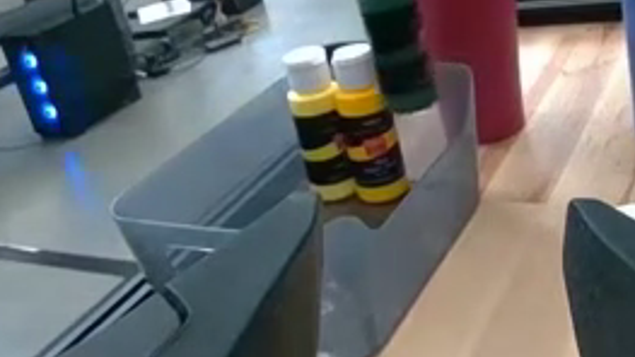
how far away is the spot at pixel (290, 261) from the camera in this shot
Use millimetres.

Somewhere near 84 mm.

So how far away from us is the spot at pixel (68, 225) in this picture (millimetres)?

Close to 2698 mm.

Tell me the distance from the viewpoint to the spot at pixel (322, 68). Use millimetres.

445 mm from the camera.

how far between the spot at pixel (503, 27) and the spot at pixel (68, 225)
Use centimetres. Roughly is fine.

approx 239 cm

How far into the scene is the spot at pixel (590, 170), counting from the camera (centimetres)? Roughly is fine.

Approximately 48 cm.

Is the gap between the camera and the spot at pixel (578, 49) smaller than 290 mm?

No.

